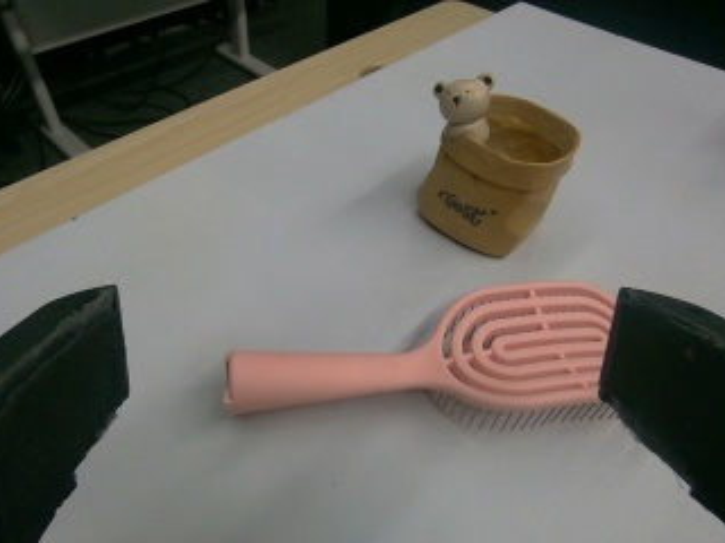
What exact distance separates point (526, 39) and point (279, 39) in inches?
66.41

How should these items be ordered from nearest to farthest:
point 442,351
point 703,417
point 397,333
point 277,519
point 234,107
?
1. point 703,417
2. point 277,519
3. point 442,351
4. point 397,333
5. point 234,107

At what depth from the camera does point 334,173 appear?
0.382 metres

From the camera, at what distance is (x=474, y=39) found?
22.41 inches

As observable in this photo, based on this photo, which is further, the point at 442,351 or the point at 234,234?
the point at 234,234

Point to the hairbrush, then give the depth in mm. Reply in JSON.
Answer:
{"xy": [451, 358], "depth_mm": 247}

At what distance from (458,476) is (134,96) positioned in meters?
1.786

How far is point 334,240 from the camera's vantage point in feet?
1.088

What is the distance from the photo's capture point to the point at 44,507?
0.061 metres

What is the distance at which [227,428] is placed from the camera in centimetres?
23.7

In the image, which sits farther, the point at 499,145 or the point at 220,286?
the point at 499,145

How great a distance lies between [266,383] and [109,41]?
2.035 meters

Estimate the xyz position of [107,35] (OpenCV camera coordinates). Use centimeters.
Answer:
(-96.7, -90.1, 176.7)

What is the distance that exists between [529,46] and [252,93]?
0.313 meters

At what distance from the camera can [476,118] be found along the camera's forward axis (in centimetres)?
28.5

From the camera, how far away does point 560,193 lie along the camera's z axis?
387 millimetres

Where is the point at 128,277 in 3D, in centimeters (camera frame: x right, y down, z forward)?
(-14.7, 0.4, 29.5)

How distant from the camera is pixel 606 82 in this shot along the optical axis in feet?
1.693
